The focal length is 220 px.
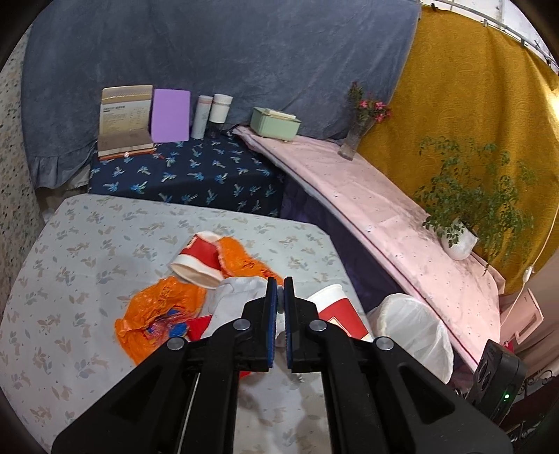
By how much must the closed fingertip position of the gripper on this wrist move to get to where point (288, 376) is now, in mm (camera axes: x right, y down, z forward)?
(12, 169, 110)

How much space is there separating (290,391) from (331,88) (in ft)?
4.015

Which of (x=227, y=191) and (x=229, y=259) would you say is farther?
(x=227, y=191)

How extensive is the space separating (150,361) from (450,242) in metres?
0.909

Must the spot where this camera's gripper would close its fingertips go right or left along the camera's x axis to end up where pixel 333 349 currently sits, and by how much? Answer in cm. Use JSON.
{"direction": "right", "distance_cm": 1.8}

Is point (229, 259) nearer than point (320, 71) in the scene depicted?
Yes

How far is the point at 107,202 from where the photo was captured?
1.181 ft

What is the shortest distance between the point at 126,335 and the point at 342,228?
690 mm

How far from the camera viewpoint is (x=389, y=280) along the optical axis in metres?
0.597

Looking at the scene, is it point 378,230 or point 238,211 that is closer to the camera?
point 378,230

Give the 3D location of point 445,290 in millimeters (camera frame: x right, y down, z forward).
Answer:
(477, 183, 466)

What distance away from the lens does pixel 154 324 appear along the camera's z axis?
9.02 inches

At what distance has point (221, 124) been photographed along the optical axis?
2.799ft

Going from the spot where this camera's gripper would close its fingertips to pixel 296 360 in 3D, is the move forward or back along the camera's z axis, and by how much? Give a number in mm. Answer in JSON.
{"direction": "back", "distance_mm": 67}

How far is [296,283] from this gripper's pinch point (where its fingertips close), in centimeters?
26.0

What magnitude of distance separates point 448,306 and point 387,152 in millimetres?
926

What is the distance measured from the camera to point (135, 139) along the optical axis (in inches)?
22.72

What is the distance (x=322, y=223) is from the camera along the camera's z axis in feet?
2.646

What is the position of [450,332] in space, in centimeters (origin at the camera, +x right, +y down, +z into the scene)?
(42.7, 26.5, 36.2)

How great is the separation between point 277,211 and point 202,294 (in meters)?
0.687

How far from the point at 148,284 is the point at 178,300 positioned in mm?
59

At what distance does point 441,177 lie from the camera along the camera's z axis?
577mm

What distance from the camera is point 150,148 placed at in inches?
23.82

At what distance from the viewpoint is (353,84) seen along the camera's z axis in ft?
3.095

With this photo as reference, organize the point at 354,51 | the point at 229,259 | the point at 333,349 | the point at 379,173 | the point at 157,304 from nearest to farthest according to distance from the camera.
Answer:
the point at 333,349 < the point at 157,304 < the point at 229,259 < the point at 354,51 < the point at 379,173

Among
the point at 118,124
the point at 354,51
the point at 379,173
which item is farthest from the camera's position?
the point at 379,173

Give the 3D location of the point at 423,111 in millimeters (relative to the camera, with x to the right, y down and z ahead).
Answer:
(716, -575, 785)
